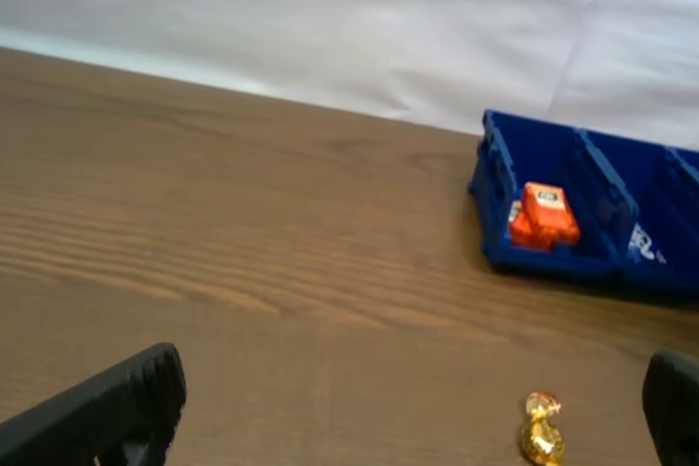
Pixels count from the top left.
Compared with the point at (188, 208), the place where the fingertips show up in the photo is lower.
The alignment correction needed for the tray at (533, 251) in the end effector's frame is 3 in to the right and 5 in down.
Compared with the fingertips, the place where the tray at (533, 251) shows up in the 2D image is higher.
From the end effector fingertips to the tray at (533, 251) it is 12 in.
